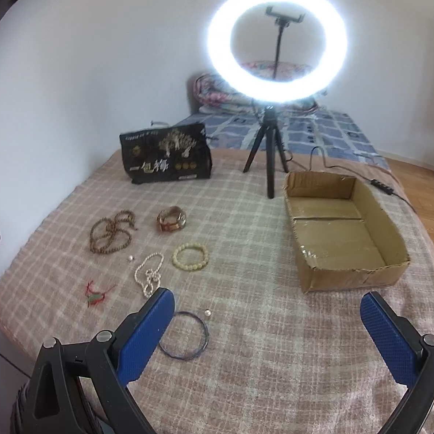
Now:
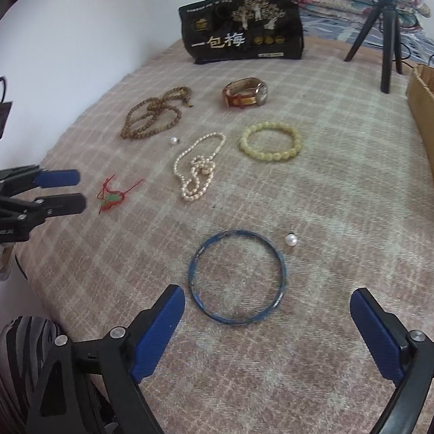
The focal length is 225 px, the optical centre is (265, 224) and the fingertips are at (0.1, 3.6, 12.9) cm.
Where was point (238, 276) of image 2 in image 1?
[183, 334]
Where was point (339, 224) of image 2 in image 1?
[233, 300]
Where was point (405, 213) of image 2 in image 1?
[274, 286]
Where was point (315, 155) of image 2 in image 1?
[217, 262]
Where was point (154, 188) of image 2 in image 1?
[124, 290]
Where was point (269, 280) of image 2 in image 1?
[200, 334]
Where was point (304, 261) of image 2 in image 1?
[216, 322]
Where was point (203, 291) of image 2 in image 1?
[166, 345]
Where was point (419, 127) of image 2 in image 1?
[289, 224]
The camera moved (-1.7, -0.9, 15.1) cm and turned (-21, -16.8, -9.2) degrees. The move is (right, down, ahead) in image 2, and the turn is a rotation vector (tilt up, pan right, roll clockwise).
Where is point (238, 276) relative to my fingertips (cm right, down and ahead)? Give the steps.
Same point in image 1: (183, 334)
Lens distortion: too large to triangulate
Estimated depth ≈ 15.3 cm
Right of the camera = (x - centre x) · depth / focal length = (238 - 265) · 15.3 / 225 = -1.8 cm
Down from the camera = (y - centre y) · depth / focal length = (276 - 224) · 15.3 / 225 = 3.5 cm
Offset = (right, down, depth) - fingertips = (-1.8, 3.5, 15.3) - (0.1, 3.6, 12.9) = (-1.9, -0.1, 2.4) cm
If I closed now, would that point be between the fingertips? no
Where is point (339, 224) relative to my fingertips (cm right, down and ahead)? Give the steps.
Same point in image 1: (233, 300)
Lens distortion: too large to triangulate
Estimated depth ≈ 16.5 cm
Right of the camera ≈ 5.7 cm
Down from the camera ≈ 0.0 cm
Offset = (right, down, depth) - fingertips = (5.7, 0.0, 16.5) - (0.1, 3.6, 12.9) = (5.6, -3.6, 3.6) cm
If I closed now, would that point be between the fingertips? no
